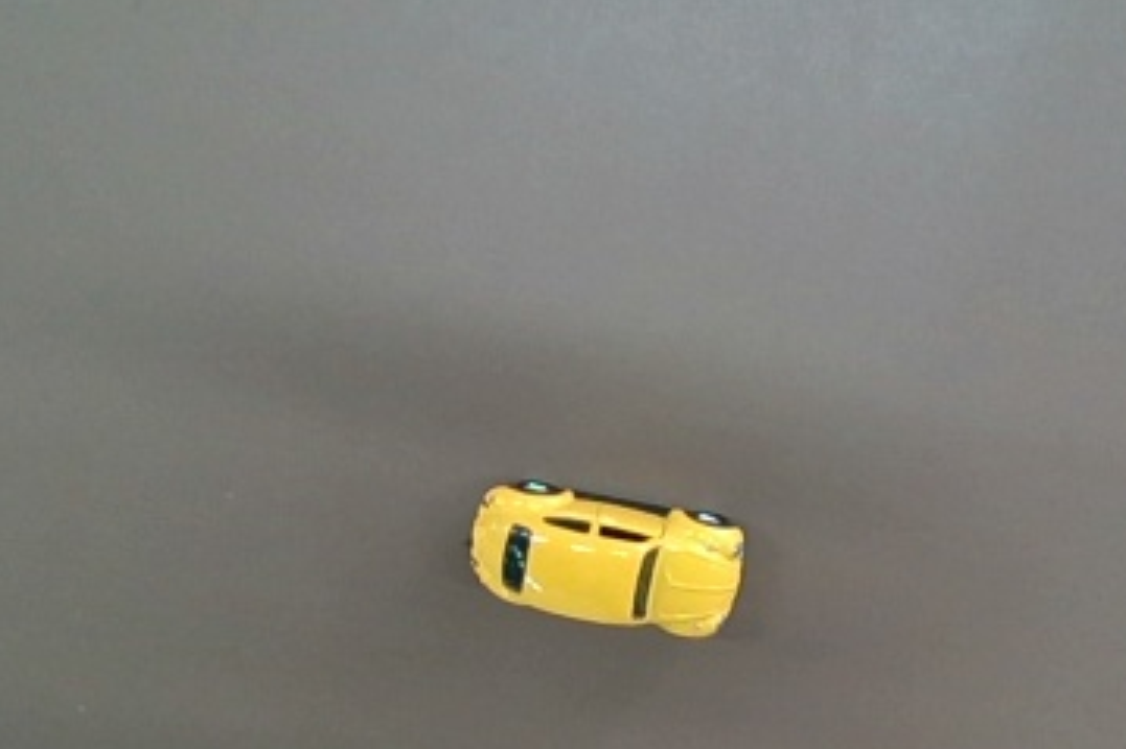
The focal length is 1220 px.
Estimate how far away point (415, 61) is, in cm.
44.5
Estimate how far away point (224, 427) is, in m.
0.479
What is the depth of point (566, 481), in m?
0.485
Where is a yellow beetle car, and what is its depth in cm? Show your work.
Pixel: (578, 553)
Opposite edges: (472, 534), (737, 582)
Apparent size = √((737 - 472)² + (582 - 534)²) = 269 px
True size ≈ 10.4 cm
Depth = focal length × true size / apparent size = 1220 × 10.4 / 269 = 47.2 cm
